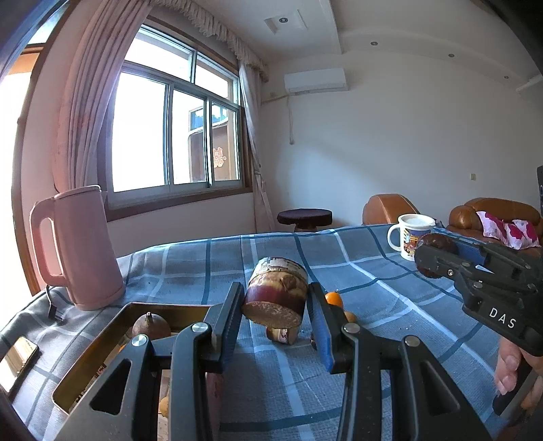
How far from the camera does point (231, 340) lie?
8.0 centimetres

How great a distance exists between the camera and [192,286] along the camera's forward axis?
0.370m

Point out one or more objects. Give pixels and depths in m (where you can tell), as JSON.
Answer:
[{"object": "purple cut chunk", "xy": [277, 292], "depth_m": 0.098}, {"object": "tin box", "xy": [102, 343]}, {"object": "blue checked cloth", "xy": [373, 282], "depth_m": 0.342}]

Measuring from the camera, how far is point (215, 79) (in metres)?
1.851

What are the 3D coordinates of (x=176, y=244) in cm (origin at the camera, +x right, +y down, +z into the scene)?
(-23.3, 2.5, 46.5)

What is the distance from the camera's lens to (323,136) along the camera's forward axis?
235.6cm

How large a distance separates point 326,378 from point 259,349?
0.283ft

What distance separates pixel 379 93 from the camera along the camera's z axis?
1.928 meters

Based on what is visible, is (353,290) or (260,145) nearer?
(353,290)

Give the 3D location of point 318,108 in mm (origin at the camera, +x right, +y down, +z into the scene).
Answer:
(574, -1598, 2267)

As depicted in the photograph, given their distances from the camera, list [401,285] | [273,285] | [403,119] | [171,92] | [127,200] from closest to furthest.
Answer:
[273,285], [401,285], [127,200], [171,92], [403,119]

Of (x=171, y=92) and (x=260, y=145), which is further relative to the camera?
(x=260, y=145)

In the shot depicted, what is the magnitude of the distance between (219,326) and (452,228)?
269.3 cm

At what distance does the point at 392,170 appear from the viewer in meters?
2.156

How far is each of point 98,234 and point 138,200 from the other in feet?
3.339

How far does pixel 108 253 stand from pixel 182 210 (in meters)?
1.227

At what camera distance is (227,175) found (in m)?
2.256

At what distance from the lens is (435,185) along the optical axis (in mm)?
1976
